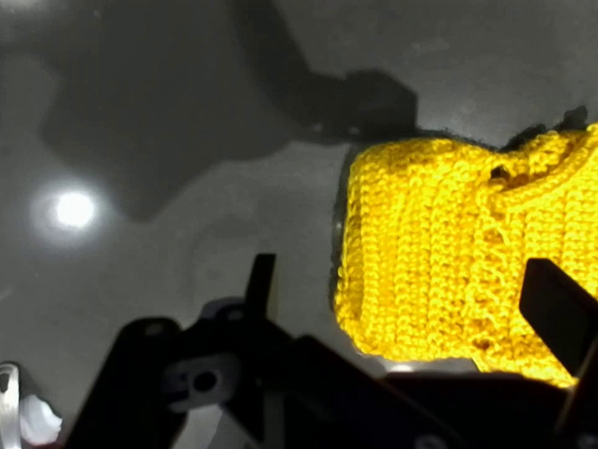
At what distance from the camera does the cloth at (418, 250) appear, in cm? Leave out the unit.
28.0

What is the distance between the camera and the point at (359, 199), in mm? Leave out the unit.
269

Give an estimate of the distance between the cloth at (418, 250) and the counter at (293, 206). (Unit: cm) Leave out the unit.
8.4

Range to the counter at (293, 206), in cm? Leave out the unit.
29.8

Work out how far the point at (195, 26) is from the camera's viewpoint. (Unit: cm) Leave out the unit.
27.1

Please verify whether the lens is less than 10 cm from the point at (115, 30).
No

